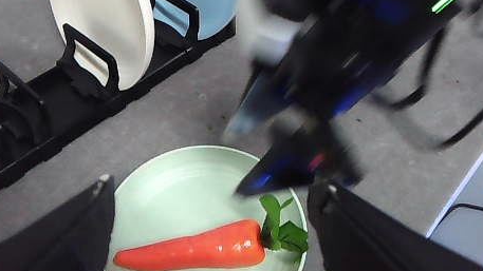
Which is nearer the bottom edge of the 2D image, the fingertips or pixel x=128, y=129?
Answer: The fingertips.
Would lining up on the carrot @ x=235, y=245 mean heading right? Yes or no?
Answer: Yes
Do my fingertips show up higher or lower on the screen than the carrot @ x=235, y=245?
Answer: Higher.
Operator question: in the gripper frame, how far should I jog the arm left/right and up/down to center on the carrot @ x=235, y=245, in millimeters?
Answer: 20 millimeters right, then 221 millimeters down.
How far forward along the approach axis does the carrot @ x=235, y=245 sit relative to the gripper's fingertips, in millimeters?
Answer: 259 millimeters forward.
